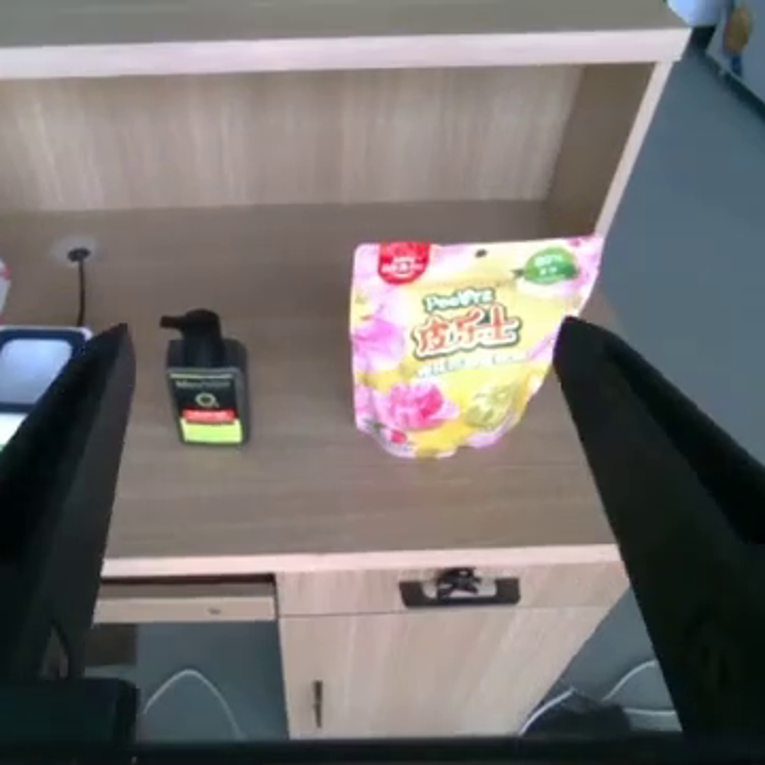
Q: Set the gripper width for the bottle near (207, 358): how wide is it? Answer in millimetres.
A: ~61 millimetres
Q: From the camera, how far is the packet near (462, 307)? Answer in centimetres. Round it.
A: ~50 centimetres
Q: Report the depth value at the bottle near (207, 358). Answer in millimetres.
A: ~536 millimetres
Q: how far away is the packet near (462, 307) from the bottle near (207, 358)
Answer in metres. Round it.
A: ~0.20 metres
